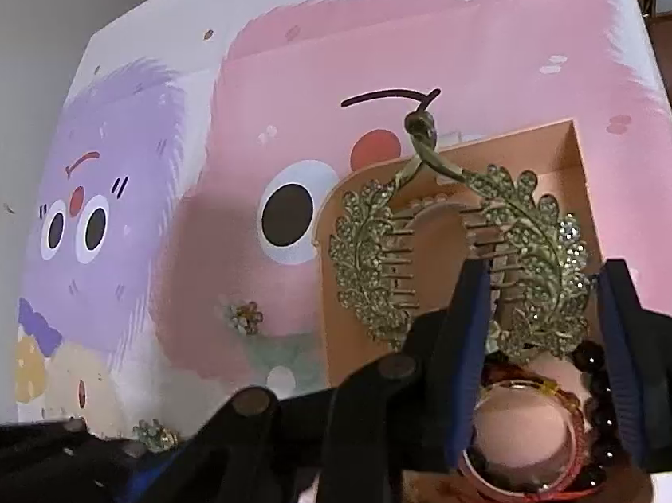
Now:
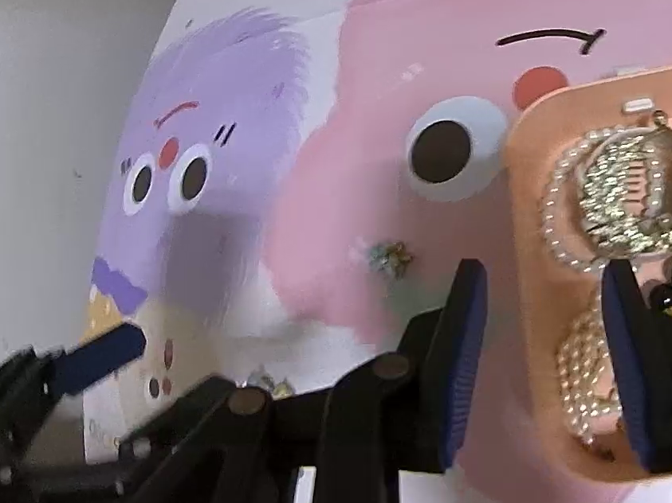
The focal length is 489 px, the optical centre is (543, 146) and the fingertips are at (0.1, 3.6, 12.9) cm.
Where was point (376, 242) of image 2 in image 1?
[233, 301]
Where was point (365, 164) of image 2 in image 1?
[226, 223]
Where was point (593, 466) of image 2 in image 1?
out of view
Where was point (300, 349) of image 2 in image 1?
[180, 397]
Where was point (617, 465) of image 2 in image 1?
out of view
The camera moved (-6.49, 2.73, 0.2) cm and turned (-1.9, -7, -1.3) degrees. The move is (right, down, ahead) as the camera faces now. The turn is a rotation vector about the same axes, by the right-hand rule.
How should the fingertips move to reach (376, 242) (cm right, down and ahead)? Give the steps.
In image 1: (233, 301)
Lens distortion: too large to triangulate
Depth ≈ 27.6 cm
Right of the camera ≈ -9.9 cm
Down from the camera ≈ 5.8 cm
From the fingertips = (right, down, depth) - fingertips = (-9.9, 5.8, 27.6) - (0.1, 3.6, 12.9) = (-10.0, 2.2, 14.7) cm
Would closing now pinch that exact spot? no
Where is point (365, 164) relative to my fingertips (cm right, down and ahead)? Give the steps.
In image 1: (226, 223)
Lens distortion: too large to triangulate
Depth ≈ 30.2 cm
Right of the camera ≈ -11.5 cm
Down from the camera ≈ 1.2 cm
From the fingertips = (right, down, depth) - fingertips = (-11.5, 1.2, 30.2) - (0.1, 3.6, 12.9) = (-11.6, -2.4, 17.3) cm
Would closing now pinch that exact spot? no
